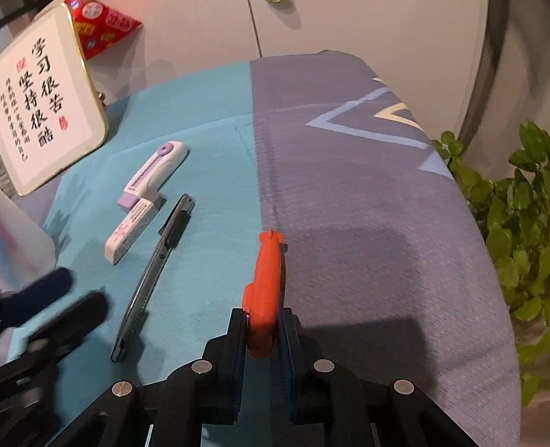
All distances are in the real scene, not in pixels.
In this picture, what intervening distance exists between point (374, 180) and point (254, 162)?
9.3cm

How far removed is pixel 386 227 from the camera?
0.156 m

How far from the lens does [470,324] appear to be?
11.1cm

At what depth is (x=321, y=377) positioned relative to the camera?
0.219 feet

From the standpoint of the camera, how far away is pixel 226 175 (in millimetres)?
201

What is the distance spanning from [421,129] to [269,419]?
25.8cm

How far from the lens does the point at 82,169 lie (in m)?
0.255

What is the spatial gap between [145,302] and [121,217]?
8.8 cm

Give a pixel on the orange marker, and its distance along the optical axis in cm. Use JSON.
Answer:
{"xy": [266, 280], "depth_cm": 12.5}

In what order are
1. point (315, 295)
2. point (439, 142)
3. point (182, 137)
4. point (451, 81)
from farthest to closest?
1. point (451, 81)
2. point (439, 142)
3. point (182, 137)
4. point (315, 295)

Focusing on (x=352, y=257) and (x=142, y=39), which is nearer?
(x=352, y=257)

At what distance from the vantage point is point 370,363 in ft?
0.366

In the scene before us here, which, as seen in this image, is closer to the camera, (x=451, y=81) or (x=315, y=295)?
(x=315, y=295)

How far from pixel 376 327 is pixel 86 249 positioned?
0.225 m

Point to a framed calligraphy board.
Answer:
(41, 101)

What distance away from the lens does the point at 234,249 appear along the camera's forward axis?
0.529 ft

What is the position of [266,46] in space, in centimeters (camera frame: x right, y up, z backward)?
(-1.2, 38.4, -47.3)

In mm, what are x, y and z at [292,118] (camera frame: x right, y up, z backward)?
(17, 99, -234)

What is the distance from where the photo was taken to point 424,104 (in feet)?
1.800
